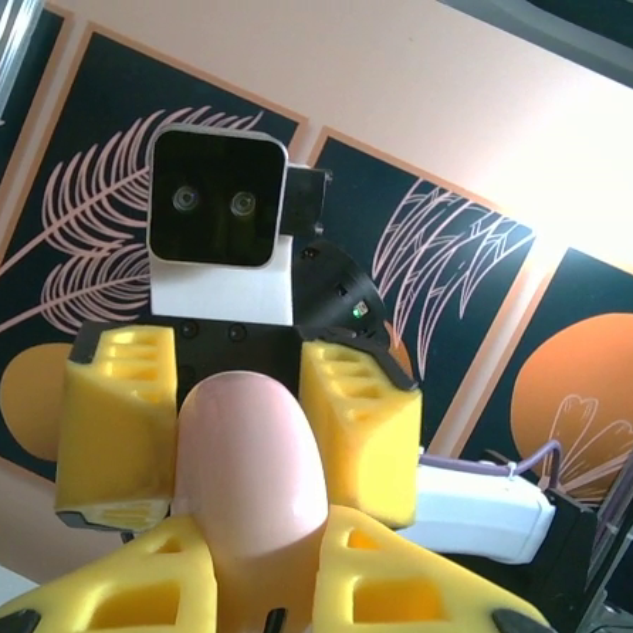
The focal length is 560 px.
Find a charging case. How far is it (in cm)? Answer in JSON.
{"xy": [249, 497], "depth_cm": 8.3}
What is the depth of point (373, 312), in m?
0.28
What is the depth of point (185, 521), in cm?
8.5
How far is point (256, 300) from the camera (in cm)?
20.3
